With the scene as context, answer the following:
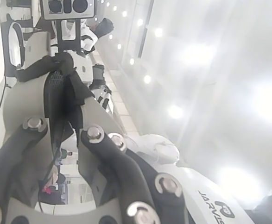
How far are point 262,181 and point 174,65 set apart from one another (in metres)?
2.81

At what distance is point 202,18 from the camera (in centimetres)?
509.1

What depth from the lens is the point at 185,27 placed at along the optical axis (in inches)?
213.42

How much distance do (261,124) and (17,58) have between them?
4.27 metres

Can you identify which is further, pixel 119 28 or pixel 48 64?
pixel 119 28

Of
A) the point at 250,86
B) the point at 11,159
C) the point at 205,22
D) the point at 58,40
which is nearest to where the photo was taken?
the point at 11,159

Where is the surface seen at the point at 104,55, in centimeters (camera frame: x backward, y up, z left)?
(-709.6, 199.1, 111.7)

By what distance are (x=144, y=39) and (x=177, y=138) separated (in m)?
2.99

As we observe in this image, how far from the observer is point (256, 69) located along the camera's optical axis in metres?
4.52

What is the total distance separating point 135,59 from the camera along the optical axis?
6.77 metres

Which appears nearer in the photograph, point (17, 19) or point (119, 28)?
point (17, 19)

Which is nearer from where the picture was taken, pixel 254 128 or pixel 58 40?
pixel 58 40

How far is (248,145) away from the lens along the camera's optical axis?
4.77 meters

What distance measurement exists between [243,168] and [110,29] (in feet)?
12.38

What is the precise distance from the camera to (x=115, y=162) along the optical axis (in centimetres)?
8.4

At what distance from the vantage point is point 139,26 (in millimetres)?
6467

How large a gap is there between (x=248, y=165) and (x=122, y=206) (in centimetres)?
517.7

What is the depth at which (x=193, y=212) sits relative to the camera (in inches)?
19.02

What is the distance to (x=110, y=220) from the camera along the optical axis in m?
0.07

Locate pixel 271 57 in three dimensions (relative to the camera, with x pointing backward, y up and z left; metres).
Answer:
(-4.334, 0.999, -2.162)

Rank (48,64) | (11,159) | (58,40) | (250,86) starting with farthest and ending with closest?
(250,86)
(58,40)
(48,64)
(11,159)

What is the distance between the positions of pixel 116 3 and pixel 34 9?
5366 mm

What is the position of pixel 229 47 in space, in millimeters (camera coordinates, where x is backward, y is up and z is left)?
(-4771, 1347, -1751)
